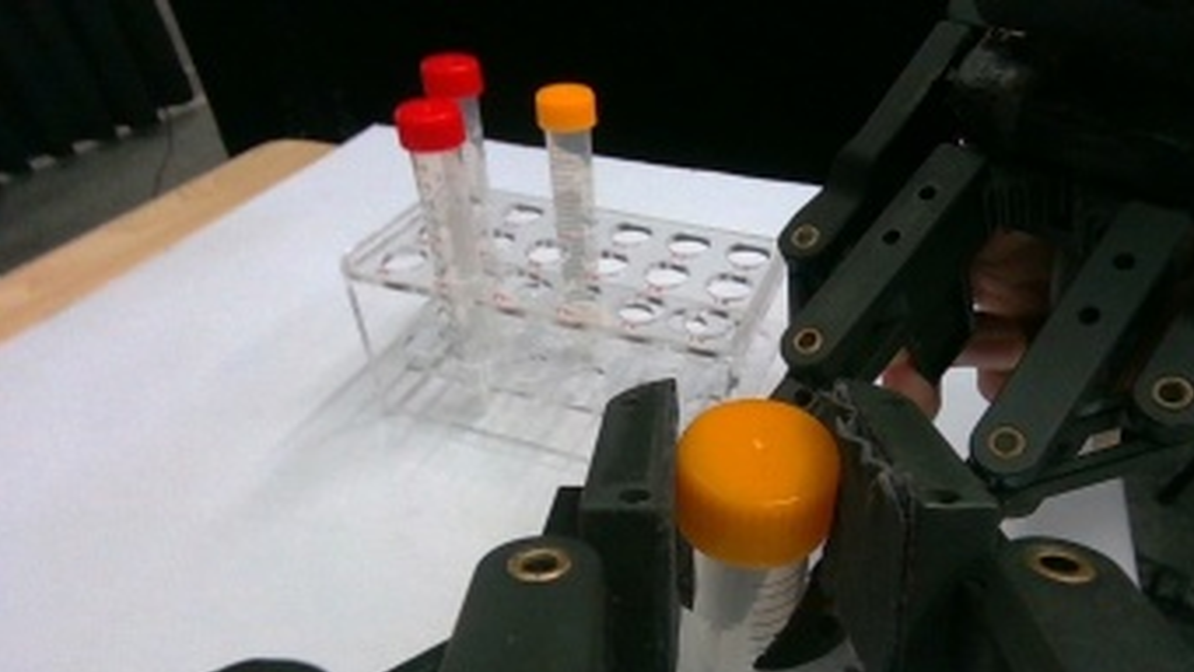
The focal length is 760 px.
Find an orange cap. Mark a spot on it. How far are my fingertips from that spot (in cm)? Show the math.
Where the fingertips would meet: pixel (750, 434), depth ≈ 11.2 cm
Orange cap: pixel (758, 449), depth ≈ 9.3 cm
Ahead = object depth − fingertip depth = 9.3 − 11.2 = -1.9 cm
Right of the fingertips ≈ -0.1 cm
Down from the fingertips ≈ 0.2 cm
Straight-line distance = √(ahead² + right² + down²) = √((-1.9)² + (-0.1)² + 0.2²) = 1.9 cm
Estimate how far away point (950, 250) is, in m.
0.139
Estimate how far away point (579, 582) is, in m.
0.067
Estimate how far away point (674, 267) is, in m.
0.285
